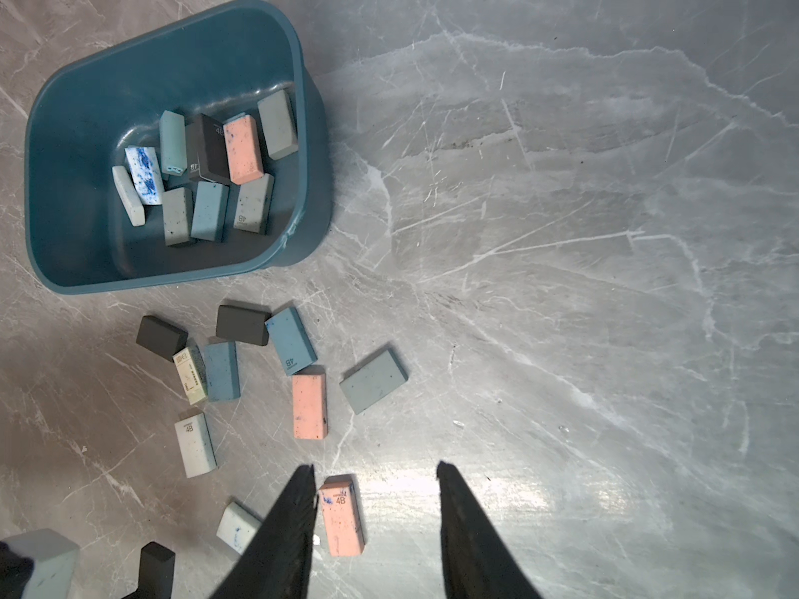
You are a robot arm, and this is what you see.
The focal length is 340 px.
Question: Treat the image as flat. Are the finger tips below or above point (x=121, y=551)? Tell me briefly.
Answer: In the image, the finger tips are above point (x=121, y=551).

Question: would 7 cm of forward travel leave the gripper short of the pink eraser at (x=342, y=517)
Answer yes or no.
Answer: Yes

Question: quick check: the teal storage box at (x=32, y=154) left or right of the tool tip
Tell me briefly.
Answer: Left, I think.

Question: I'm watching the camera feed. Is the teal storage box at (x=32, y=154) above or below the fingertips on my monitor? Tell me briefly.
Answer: The teal storage box at (x=32, y=154) appears above the fingertips in the frame.

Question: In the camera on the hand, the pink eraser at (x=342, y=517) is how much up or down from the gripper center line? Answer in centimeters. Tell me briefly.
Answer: 15.6 cm down in the wrist view.

